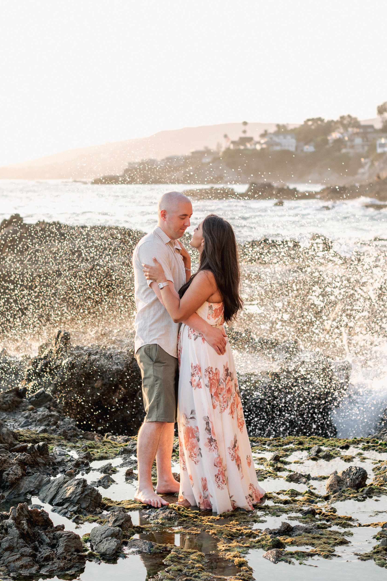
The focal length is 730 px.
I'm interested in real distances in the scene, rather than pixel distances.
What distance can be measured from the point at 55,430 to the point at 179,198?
3.17 metres

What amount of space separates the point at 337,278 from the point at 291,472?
53.0 feet

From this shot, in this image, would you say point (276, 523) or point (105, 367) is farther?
point (105, 367)

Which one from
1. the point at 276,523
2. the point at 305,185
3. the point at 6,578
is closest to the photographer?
the point at 6,578

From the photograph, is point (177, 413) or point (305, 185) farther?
point (305, 185)

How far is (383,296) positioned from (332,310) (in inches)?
70.8

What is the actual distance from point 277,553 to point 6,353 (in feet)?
26.1

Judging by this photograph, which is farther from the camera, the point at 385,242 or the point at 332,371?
the point at 385,242

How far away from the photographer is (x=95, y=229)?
24.9m

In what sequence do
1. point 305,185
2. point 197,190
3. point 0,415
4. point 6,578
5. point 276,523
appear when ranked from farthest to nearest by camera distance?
1. point 305,185
2. point 197,190
3. point 0,415
4. point 276,523
5. point 6,578

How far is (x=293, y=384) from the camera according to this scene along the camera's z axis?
27.6ft

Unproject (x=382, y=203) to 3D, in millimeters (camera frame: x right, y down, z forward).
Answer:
(18732, -8649, 71676)

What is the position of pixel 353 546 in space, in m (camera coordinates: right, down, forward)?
(0.94, 1.50, 4.38)

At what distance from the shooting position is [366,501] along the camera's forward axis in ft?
17.0

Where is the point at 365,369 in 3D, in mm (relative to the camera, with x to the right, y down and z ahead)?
(2028, 930, 8675)

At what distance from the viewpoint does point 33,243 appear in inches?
921

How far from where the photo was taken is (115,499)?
5.25m

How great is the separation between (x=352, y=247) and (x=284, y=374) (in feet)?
87.1

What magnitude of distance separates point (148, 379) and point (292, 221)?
24964mm

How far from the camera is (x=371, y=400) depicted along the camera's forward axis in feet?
25.6

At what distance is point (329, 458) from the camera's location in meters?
6.33

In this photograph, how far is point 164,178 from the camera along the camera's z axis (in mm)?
27147

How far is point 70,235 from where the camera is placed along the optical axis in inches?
951
